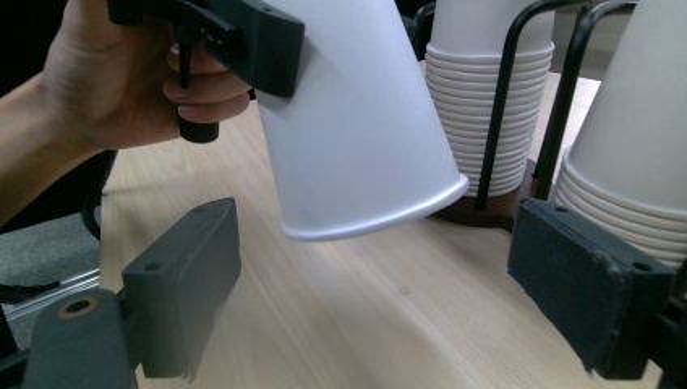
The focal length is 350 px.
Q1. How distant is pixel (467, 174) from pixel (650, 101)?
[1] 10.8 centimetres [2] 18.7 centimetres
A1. 1

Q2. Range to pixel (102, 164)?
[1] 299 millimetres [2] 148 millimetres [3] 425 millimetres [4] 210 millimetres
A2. 1

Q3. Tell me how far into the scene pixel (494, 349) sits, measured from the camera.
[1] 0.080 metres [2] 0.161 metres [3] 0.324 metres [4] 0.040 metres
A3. 2

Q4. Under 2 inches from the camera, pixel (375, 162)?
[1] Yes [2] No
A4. 2

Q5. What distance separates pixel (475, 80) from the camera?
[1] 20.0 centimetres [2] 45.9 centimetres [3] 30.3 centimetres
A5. 1

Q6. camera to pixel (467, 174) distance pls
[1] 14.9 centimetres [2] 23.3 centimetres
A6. 2

